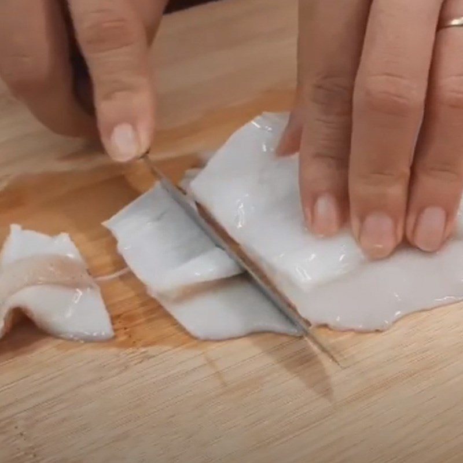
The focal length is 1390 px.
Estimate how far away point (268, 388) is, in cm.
36.7
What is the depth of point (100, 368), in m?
0.37
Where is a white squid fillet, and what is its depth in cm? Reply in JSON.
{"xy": [190, 272], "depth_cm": 38.9}
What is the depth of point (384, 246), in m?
0.38
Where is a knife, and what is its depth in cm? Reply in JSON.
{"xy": [238, 260], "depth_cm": 39.0}
